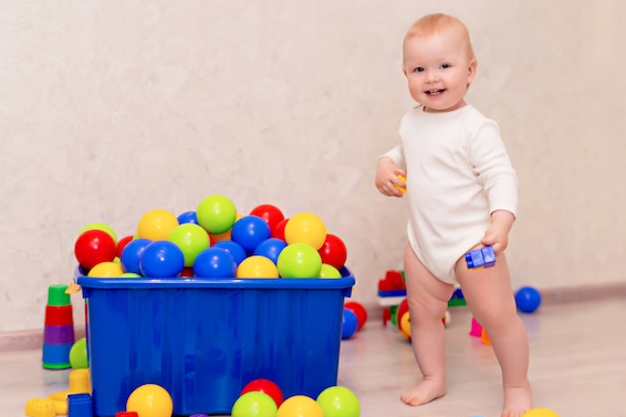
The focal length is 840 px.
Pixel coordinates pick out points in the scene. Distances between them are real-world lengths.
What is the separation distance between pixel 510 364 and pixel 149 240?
84 cm

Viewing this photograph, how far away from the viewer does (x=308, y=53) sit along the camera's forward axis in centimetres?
253

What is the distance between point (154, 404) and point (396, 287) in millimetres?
1102

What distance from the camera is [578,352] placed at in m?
2.30

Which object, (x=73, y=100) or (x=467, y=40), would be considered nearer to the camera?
(x=467, y=40)

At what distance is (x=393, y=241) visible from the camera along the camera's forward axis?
8.85 ft

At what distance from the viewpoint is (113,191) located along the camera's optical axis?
7.61ft

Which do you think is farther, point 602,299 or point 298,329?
point 602,299

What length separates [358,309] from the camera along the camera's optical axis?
2.52 meters

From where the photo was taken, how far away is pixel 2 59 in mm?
2192

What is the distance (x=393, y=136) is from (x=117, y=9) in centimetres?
92

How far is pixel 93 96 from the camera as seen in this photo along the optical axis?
7.49 feet

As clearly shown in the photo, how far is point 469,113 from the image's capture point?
1.77 meters

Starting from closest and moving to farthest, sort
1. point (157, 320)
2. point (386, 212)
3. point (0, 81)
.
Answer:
1. point (157, 320)
2. point (0, 81)
3. point (386, 212)

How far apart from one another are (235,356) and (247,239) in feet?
1.08

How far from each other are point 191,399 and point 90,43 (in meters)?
1.07

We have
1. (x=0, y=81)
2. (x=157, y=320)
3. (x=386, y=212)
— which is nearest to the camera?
(x=157, y=320)

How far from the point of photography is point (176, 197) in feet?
7.83

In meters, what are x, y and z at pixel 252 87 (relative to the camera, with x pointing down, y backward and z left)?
(-0.35, -2.47, 0.18)

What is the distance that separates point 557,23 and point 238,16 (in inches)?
45.8

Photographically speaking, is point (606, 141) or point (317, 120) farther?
point (606, 141)

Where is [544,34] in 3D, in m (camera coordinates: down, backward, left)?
(-0.60, -2.88, -0.80)

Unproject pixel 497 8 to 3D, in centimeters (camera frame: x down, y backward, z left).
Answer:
(-67, -280, -62)
